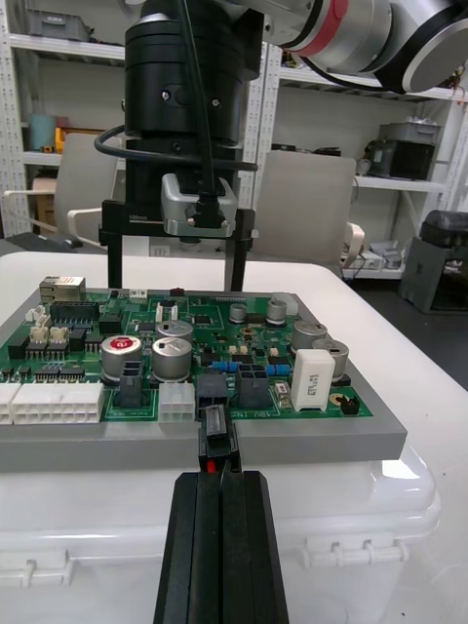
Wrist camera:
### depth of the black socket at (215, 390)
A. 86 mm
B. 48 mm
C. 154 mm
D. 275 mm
C. 154 mm

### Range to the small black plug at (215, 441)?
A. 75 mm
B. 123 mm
B. 123 mm

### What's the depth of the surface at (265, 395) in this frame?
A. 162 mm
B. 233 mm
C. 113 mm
A. 162 mm

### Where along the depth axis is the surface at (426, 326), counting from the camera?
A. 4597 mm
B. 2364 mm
B. 2364 mm

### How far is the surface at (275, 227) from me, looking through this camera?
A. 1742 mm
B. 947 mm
A. 1742 mm

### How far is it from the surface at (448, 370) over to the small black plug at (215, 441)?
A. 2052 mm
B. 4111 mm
A. 2052 mm

